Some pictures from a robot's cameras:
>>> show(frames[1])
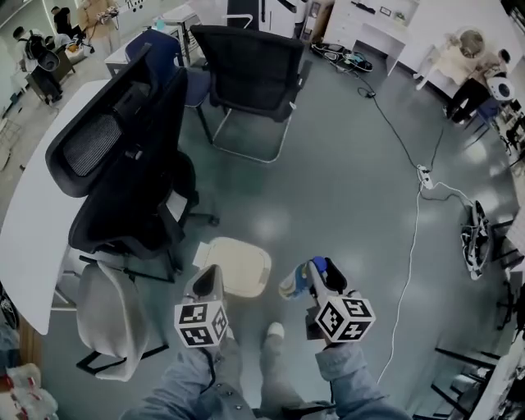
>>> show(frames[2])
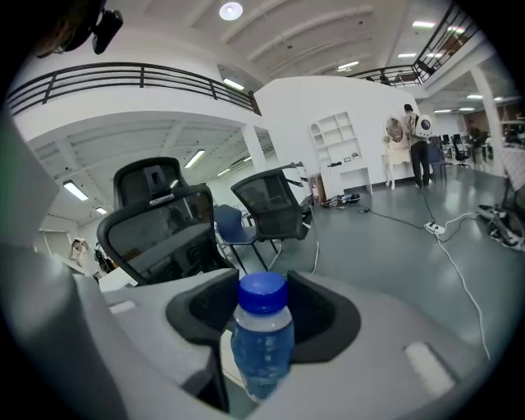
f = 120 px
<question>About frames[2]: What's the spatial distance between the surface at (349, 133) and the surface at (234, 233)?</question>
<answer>Straight line: 3.16 metres.</answer>
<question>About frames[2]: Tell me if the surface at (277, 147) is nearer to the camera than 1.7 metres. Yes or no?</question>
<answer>No</answer>
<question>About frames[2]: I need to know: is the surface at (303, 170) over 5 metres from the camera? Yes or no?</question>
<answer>No</answer>
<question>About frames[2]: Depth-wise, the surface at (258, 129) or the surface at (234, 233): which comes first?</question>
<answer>The surface at (234, 233), by the look of it.</answer>
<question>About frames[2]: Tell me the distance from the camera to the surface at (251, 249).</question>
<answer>1.90 metres from the camera.</answer>
